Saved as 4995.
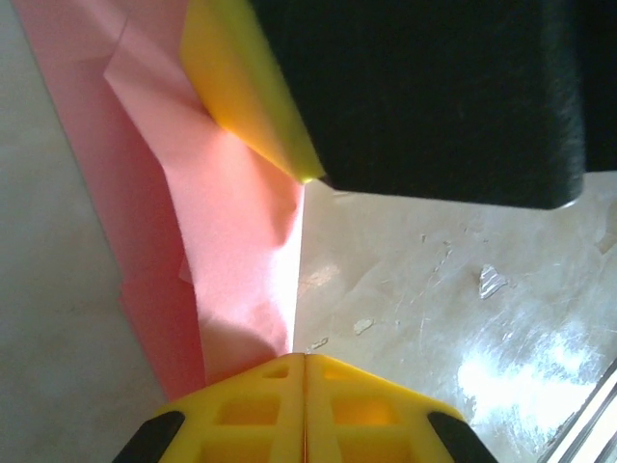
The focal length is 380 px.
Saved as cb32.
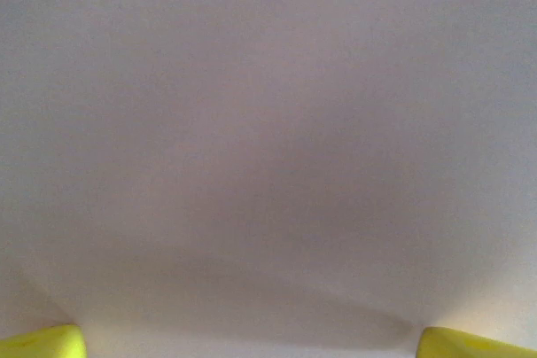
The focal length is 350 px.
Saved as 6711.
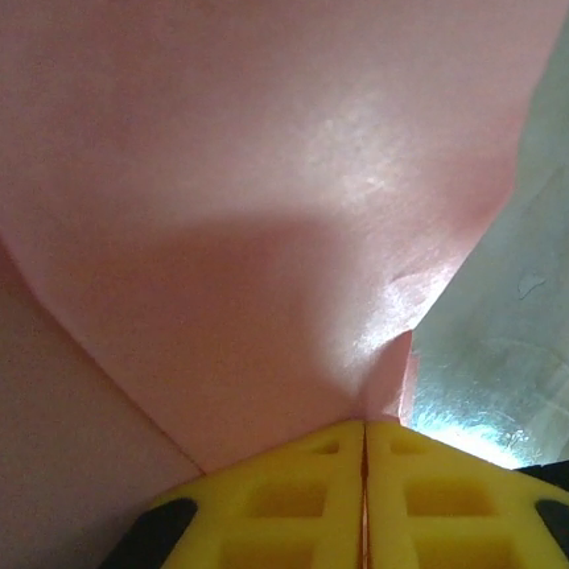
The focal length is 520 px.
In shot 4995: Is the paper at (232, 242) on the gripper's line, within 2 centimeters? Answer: No
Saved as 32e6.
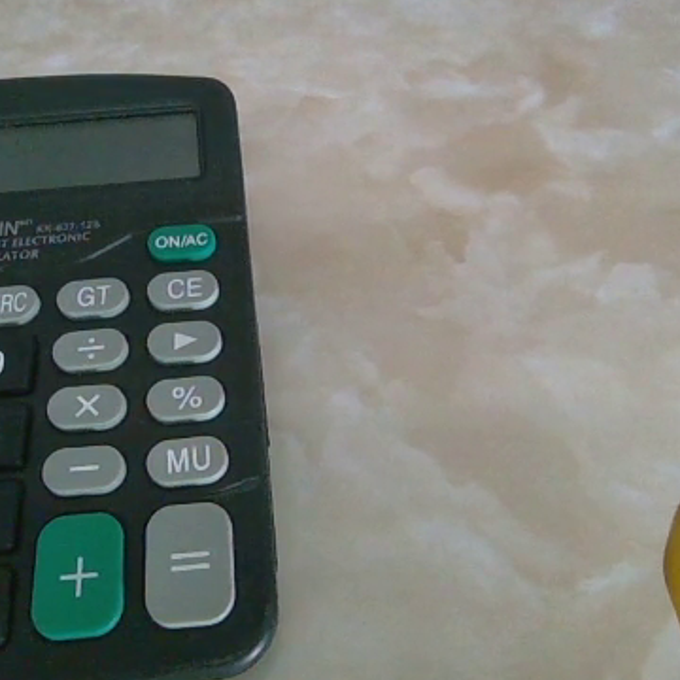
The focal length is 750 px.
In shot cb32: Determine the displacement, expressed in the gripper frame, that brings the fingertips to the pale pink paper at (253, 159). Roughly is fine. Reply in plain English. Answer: 0 centimeters right, 5 centimeters up and 0 centimeters back to reach the pale pink paper at (253, 159).
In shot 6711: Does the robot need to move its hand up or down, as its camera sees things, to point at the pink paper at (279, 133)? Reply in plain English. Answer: Up in the wrist-cam view.
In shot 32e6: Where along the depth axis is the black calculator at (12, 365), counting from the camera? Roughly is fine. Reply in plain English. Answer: About 17 centimeters from the camera.
